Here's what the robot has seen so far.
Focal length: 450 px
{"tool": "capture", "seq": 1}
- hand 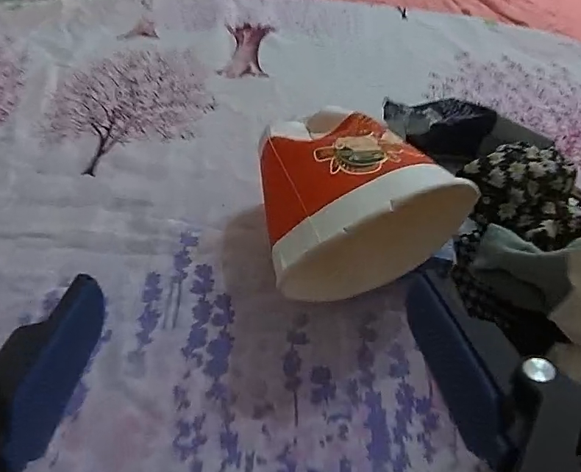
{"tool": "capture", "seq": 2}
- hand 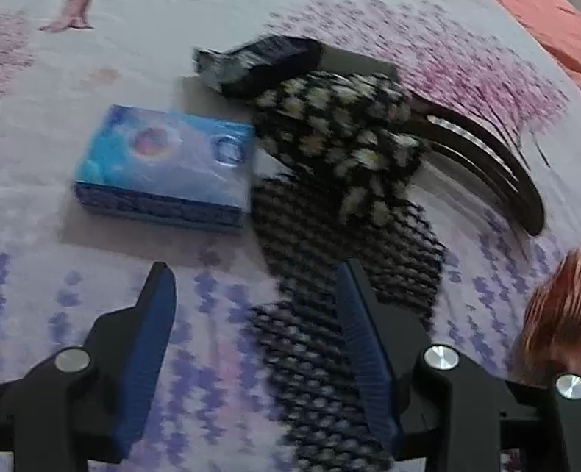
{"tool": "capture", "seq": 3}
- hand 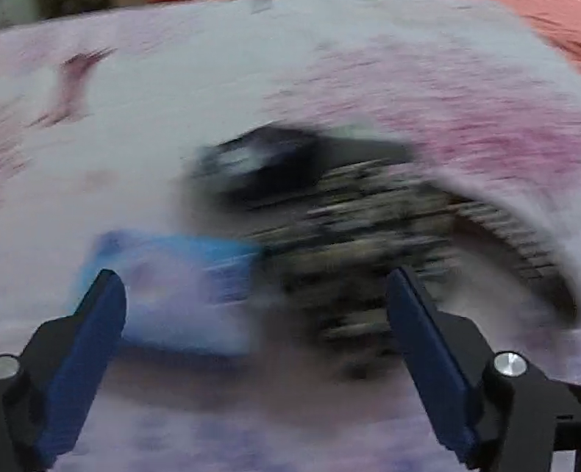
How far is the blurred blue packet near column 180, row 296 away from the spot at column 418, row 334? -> 97 millimetres
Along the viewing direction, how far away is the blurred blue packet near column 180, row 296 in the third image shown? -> 166 millimetres
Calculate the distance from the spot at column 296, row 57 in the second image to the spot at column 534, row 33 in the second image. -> 1151 millimetres
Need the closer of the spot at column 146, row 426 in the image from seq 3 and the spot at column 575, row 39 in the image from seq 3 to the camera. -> the spot at column 146, row 426 in the image from seq 3
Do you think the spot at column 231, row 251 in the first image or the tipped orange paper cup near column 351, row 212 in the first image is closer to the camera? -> the tipped orange paper cup near column 351, row 212 in the first image
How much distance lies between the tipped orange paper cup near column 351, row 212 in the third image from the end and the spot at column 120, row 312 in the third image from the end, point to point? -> 108 millimetres
